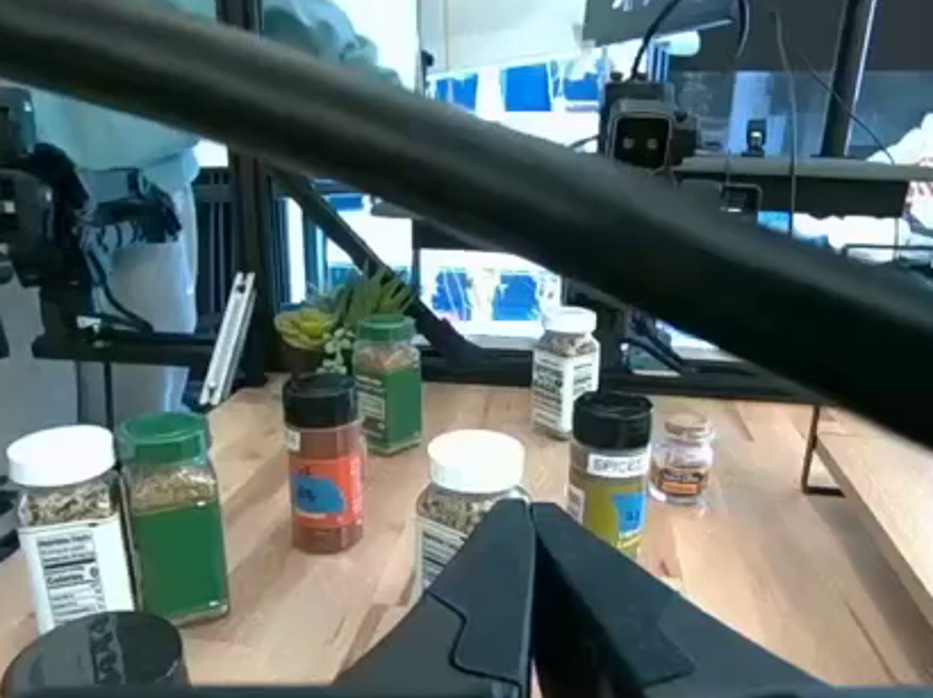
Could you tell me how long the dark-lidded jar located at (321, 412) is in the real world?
Around 110 mm long.
